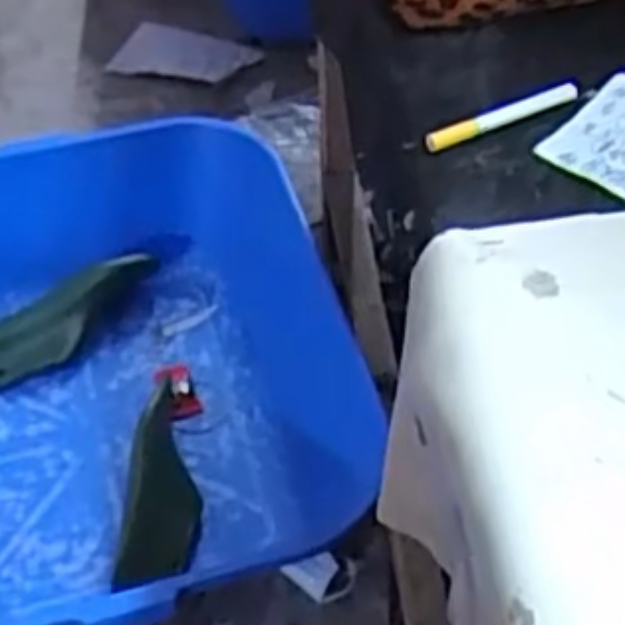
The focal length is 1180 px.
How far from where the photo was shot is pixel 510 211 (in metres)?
0.503

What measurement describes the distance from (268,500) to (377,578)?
0.142 metres

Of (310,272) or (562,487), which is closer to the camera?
(562,487)

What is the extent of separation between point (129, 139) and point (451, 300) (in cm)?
95.3

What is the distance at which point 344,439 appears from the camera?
121.2 cm

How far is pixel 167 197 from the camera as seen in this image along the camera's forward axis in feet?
4.509

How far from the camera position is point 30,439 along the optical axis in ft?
4.245

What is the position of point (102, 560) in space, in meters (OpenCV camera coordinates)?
(-0.207, 0.245, 1.204)

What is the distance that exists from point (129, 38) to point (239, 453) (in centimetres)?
75.8

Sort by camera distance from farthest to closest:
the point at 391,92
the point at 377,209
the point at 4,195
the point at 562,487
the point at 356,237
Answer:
the point at 4,195, the point at 356,237, the point at 377,209, the point at 391,92, the point at 562,487

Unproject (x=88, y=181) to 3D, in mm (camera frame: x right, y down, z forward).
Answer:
(-258, -152, 1384)

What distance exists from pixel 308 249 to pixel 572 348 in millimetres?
866

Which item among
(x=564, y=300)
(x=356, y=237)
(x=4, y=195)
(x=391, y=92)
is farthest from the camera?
(x=4, y=195)

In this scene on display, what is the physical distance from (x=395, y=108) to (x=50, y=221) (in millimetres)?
876

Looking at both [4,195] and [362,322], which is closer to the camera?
[362,322]

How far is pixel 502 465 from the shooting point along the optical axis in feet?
1.390

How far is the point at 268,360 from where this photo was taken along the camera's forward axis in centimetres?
131.9

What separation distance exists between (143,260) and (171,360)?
0.408 feet

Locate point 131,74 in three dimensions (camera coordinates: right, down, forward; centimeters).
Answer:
(-26.2, -34.8, 173.4)

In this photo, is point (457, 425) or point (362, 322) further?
point (362, 322)

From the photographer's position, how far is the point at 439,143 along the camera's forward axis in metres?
0.534

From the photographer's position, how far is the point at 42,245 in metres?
1.403

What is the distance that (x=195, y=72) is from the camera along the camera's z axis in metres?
1.714
